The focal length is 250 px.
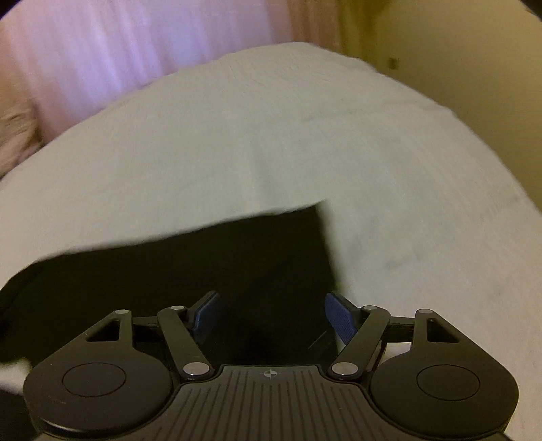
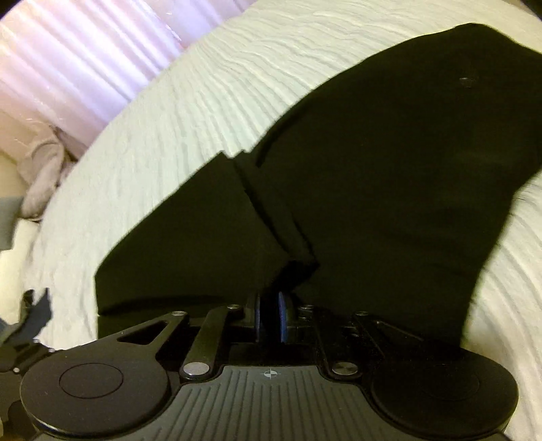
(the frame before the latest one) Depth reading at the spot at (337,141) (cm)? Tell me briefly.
36.5 cm.
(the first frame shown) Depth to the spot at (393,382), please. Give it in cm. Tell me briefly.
The camera is 5.1 cm from the spot at (393,382).
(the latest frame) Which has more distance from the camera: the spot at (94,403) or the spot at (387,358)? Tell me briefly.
The spot at (387,358) is more distant.
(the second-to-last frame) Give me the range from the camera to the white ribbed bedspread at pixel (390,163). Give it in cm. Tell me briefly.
Somewhere near 32.2 cm.
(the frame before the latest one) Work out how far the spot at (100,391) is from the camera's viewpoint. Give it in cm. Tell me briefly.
Around 4.3 cm.
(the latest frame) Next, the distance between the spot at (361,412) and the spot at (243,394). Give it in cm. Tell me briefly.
2.7 cm or so.
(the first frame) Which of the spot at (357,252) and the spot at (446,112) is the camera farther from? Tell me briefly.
The spot at (446,112) is the more distant one.
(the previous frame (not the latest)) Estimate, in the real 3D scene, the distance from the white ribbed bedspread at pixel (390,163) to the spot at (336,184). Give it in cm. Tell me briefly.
About 9.4 cm apart.
